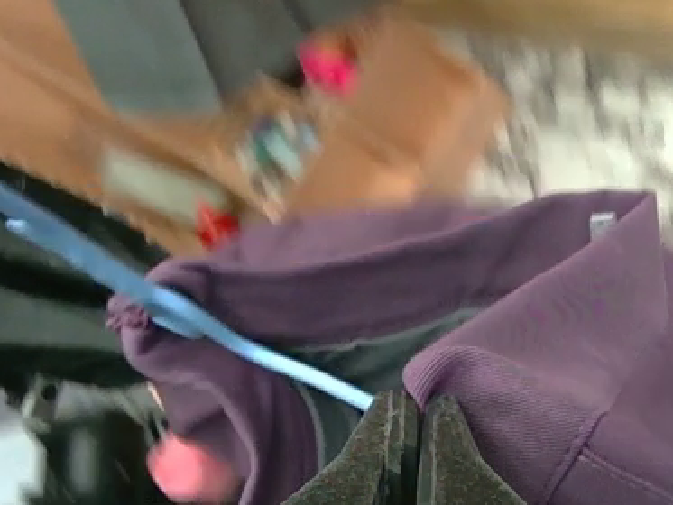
[request] Can you tell how far the spot at pixel (343, 51) is from the camera (mm)?
[reply] 727
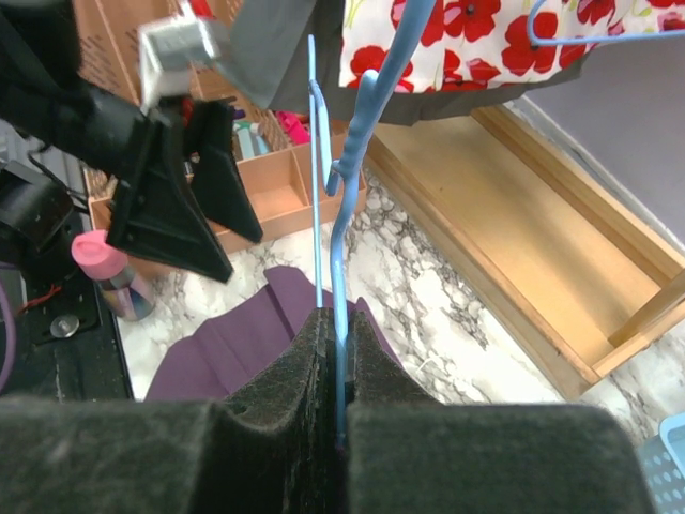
[request] Can you tell how far the spot at pixel (473, 380) is from the camera (mm)?
[reply] 515
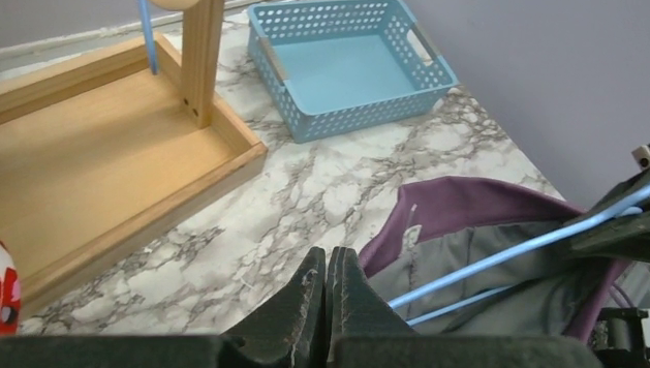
[request] Can you tell how far the spot at pixel (249, 138) is from the camera (mm)?
[reply] 591
